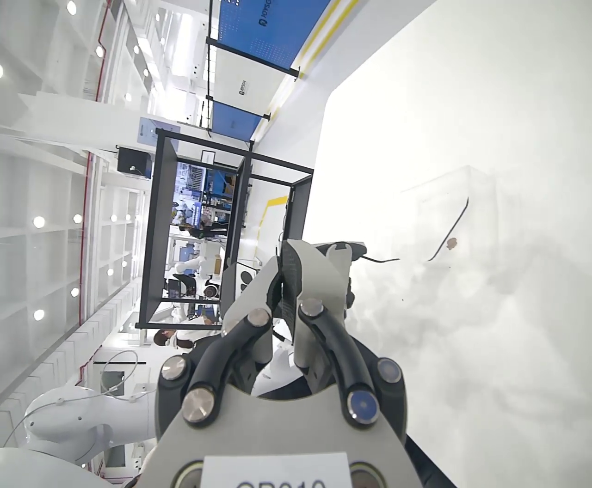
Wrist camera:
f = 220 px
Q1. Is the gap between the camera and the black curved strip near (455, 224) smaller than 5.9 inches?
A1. No

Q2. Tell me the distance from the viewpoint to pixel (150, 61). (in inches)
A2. 159.4 inches

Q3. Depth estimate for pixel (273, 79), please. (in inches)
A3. 120.2 inches

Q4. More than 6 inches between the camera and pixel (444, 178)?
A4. Yes

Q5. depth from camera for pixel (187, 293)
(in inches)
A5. 63.3 inches

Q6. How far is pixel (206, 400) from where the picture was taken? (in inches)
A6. 2.2 inches

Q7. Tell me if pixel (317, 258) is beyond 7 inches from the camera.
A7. No

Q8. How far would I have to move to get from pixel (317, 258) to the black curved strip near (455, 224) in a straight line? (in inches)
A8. 9.2 inches

